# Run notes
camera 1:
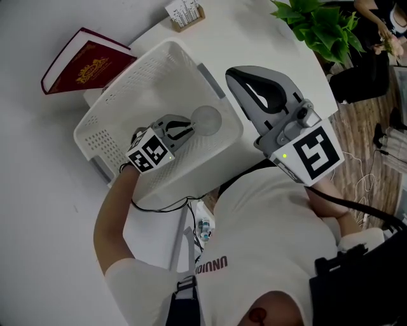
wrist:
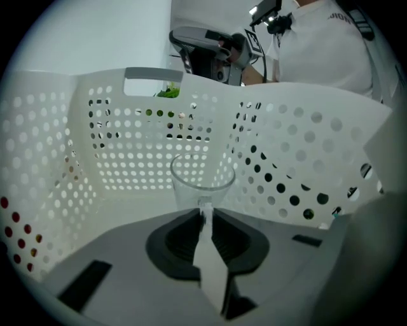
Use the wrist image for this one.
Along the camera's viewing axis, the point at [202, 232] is 9.5 centimetres out.
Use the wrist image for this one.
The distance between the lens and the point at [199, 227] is 9.4 centimetres.
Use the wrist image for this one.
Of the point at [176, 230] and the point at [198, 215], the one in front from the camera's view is the point at [176, 230].
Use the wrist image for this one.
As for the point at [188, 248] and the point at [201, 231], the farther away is the point at [201, 231].
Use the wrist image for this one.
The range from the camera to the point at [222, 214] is 8.4 centimetres.
